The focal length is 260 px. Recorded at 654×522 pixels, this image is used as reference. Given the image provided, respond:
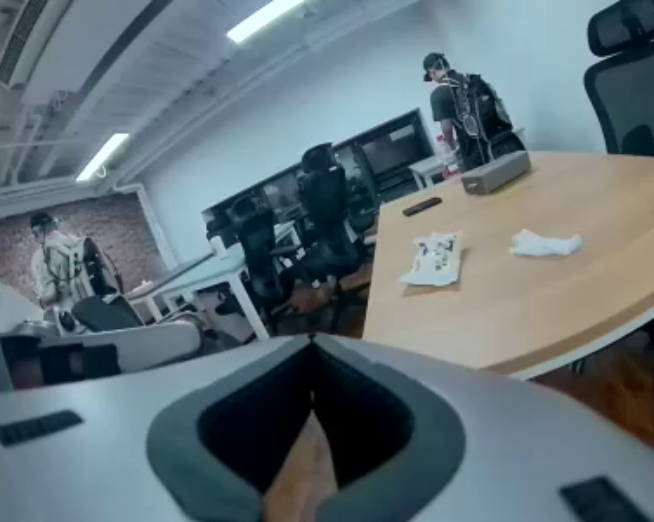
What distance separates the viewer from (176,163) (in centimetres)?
368.8

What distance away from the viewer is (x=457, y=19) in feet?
6.475

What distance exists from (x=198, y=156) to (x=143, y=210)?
1.623 metres

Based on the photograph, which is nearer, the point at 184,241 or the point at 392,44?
the point at 392,44

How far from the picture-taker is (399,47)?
2462 mm

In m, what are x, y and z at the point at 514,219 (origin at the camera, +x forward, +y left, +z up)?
(0.542, -0.439, 0.082)

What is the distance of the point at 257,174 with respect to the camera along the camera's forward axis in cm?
347.4

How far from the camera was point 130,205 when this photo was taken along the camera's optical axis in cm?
388.2

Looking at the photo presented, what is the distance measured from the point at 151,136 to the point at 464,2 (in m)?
4.299

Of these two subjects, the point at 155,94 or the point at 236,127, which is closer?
the point at 155,94

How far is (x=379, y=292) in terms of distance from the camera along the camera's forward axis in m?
0.552

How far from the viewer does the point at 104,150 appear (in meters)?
2.219

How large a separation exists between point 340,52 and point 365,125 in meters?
1.002

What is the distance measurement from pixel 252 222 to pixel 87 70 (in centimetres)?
194.5

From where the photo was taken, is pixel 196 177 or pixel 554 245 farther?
pixel 196 177

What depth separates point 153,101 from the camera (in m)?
2.629

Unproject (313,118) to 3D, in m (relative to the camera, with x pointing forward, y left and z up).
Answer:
(3.034, 0.166, 1.816)
